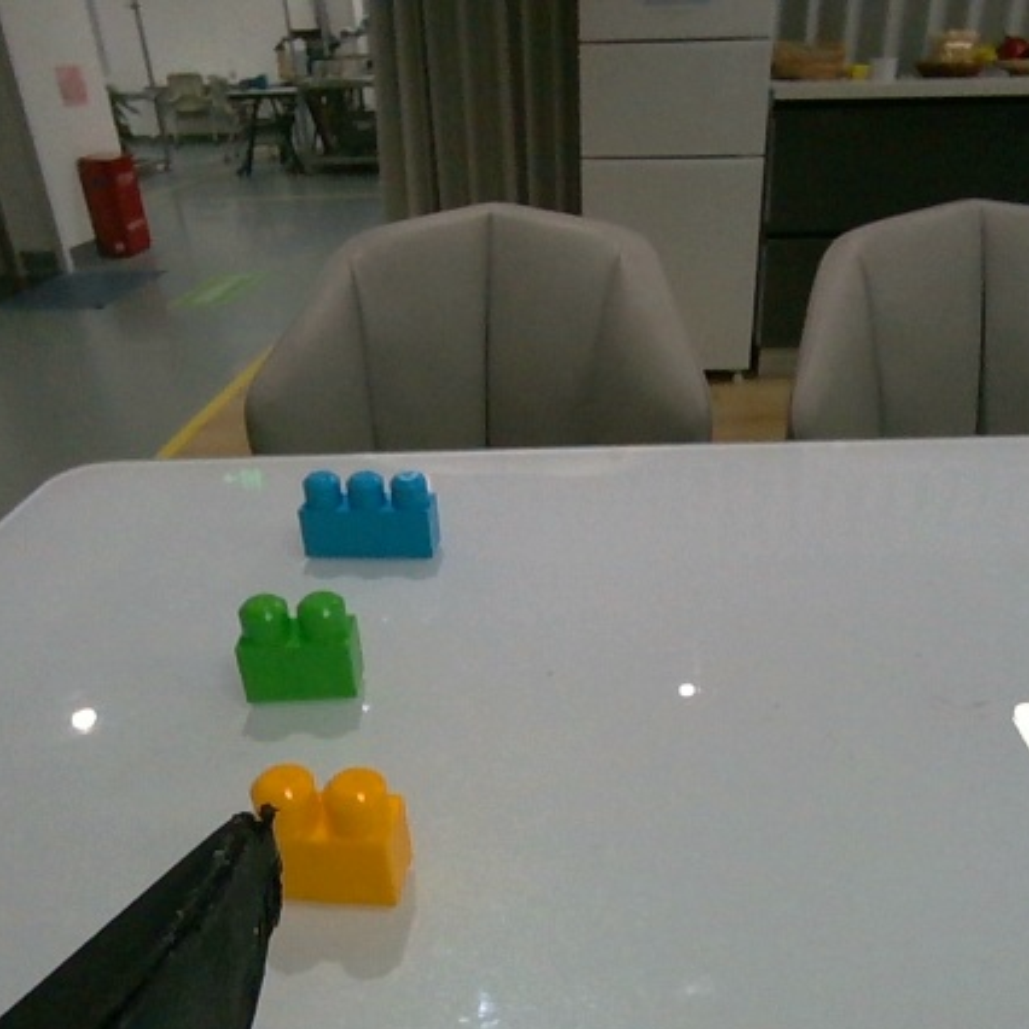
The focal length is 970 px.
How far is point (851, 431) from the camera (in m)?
0.984
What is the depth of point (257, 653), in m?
0.534
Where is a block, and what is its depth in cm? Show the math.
Location: (365, 520)
Edges: (300, 514), (435, 514)
Size in pixels = 435 - 300 = 135 px
Physical size ≈ 9.7 cm
Depth = focal length * physical size / size in pixels = 970 * 9.7 / 135 = 69.7 cm
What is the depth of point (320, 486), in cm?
67.8
